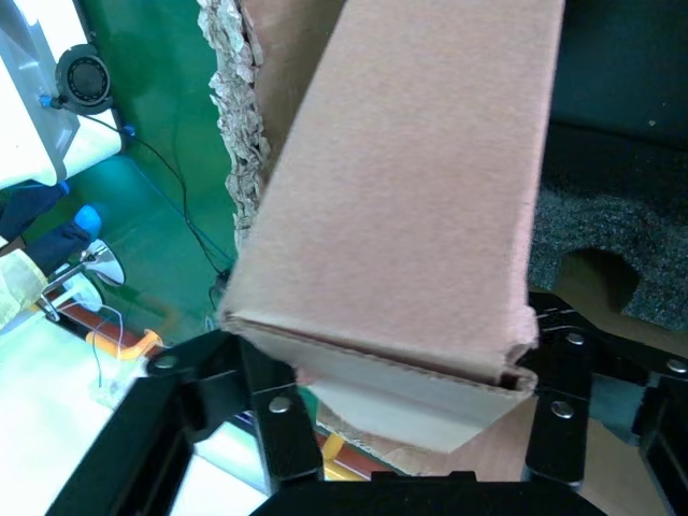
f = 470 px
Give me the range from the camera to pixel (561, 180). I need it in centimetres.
~28.7cm
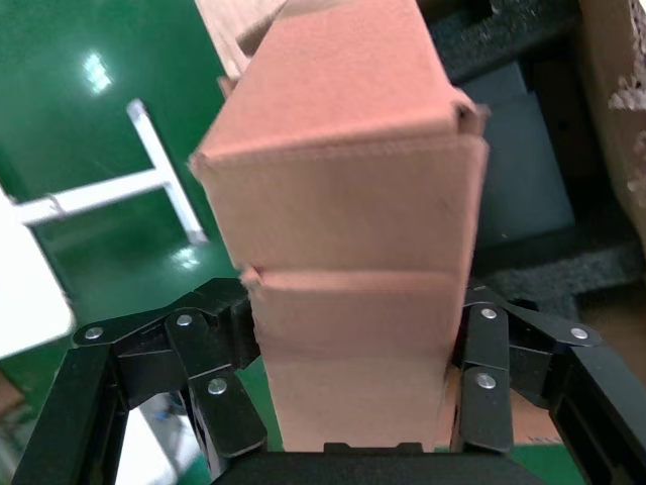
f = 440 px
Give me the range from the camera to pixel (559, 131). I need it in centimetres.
~52.1cm
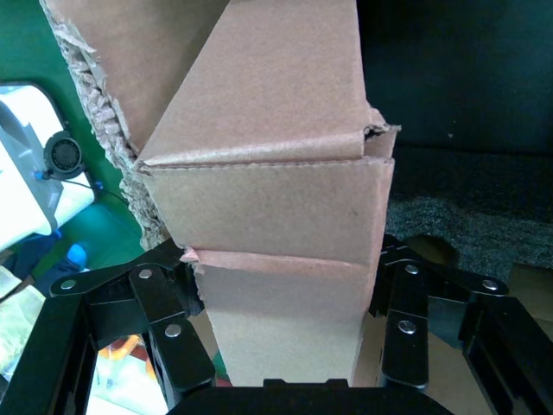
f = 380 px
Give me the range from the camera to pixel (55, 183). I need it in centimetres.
~166.4cm
